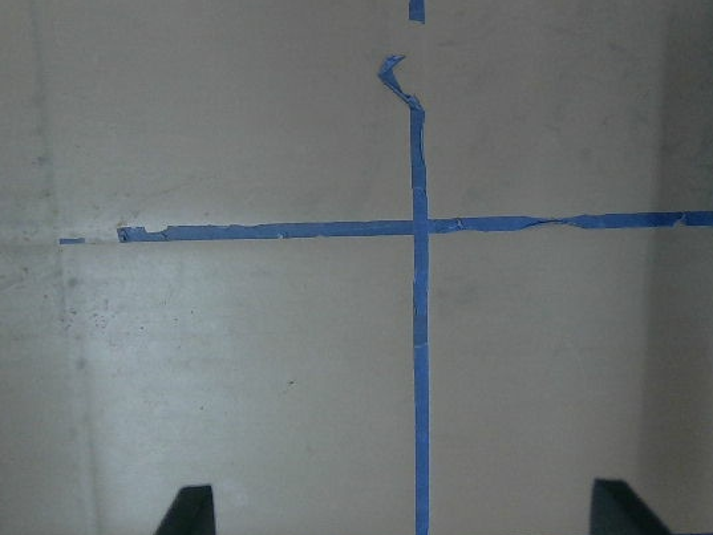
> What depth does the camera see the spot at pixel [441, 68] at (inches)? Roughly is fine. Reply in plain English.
Approximately 16 inches.
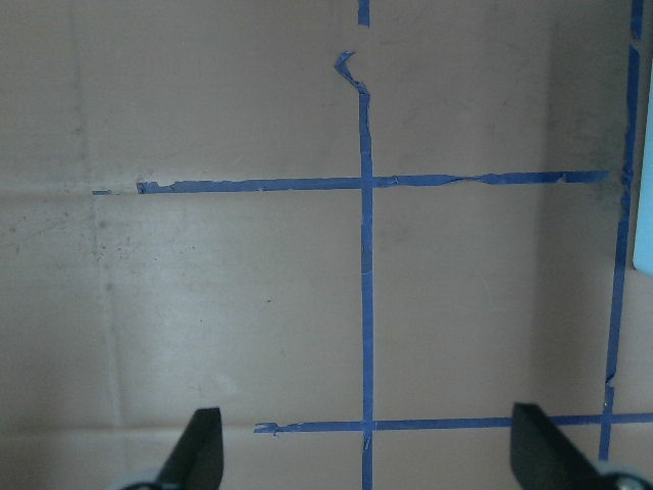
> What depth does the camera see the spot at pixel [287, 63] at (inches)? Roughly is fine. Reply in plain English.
Approximately 16 inches.
